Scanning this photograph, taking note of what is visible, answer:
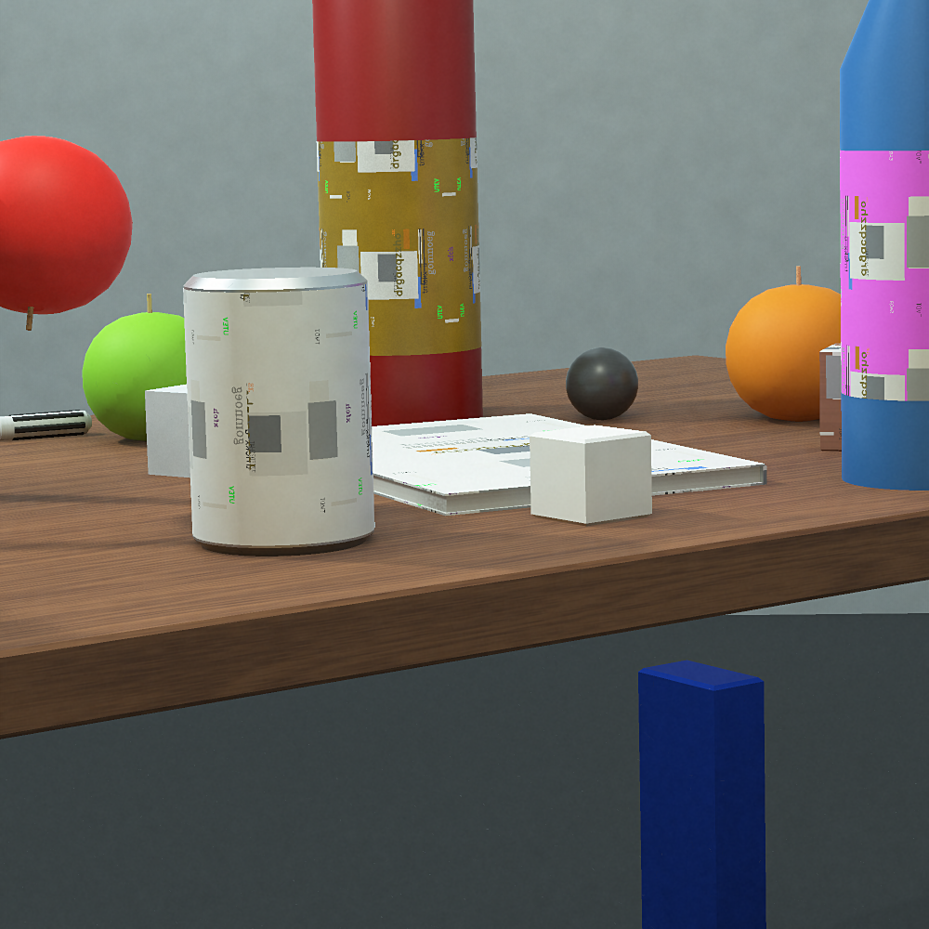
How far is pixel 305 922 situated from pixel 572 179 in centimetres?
190.9

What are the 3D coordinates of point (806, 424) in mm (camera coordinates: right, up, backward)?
(183, 22, -1450)

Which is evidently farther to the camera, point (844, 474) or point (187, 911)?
point (187, 911)

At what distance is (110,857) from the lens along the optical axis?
3282 mm

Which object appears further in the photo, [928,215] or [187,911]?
[187,911]

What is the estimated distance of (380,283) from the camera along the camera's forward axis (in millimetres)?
1462

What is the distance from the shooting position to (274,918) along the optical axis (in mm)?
3022

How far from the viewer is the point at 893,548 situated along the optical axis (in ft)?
3.736

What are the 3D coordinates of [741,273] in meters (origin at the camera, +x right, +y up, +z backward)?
(0.469, 0.323, -4.596)

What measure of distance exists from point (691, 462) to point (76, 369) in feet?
11.630

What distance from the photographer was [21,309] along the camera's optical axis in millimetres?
1179

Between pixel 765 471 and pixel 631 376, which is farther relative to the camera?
pixel 631 376

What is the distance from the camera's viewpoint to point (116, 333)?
142.0 cm

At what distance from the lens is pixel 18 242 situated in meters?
1.145

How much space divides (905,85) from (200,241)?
3536mm

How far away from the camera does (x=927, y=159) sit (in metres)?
1.186

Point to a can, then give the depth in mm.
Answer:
(279, 410), 1064 mm

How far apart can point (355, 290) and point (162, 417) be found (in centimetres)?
25.7
